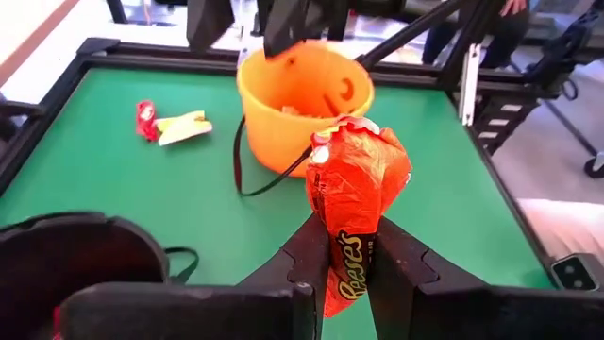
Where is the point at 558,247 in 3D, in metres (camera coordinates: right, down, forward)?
(0.524, 0.154, 0.624)

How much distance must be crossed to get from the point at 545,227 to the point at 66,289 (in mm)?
822

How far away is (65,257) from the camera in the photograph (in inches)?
10.56

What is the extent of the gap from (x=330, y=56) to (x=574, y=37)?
55.8cm

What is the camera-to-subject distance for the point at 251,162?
0.469 m

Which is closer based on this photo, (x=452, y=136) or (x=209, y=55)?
(x=452, y=136)

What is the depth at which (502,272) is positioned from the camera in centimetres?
40.4

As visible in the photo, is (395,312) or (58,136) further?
(58,136)

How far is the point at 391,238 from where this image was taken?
8.0 cm

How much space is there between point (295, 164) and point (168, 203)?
182 millimetres

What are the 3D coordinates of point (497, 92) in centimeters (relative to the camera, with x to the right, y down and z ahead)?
(42.6, -17.9, 66.8)

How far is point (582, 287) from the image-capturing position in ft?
1.197

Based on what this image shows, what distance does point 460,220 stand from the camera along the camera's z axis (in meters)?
0.450

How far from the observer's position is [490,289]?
1.43 inches

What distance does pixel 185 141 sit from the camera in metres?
0.483

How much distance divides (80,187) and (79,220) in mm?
200

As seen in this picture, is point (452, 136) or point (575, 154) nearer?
point (452, 136)

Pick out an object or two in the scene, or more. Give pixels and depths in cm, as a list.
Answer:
- orange-red candy packet (354, 184): 7.9 cm
